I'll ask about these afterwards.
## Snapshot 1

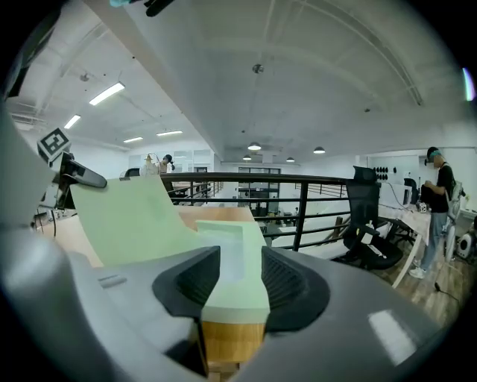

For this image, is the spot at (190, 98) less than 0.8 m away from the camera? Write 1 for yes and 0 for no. 0
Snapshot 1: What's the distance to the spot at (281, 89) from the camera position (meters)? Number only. 2.42
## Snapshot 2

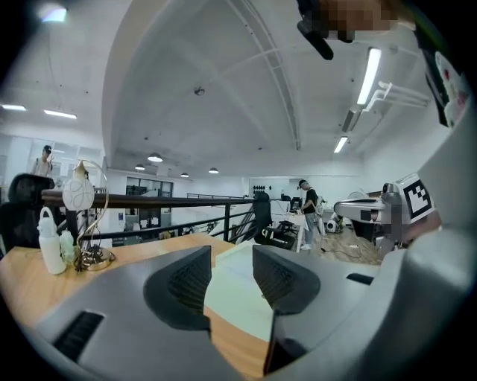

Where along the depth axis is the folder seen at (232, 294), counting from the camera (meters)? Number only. 0.27
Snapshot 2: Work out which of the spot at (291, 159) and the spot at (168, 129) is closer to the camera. spot at (168, 129)
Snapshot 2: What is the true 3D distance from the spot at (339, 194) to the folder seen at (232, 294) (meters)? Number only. 5.78
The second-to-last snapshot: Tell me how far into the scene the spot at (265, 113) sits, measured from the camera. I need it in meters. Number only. 3.67
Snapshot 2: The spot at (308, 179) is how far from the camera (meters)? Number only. 4.71
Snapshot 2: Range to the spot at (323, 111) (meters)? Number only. 2.26
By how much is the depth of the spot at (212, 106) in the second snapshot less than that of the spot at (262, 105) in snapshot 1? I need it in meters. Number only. 0.48
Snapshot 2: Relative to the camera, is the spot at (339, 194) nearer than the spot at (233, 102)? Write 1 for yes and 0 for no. 0
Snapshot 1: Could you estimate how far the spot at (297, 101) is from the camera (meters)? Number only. 2.77
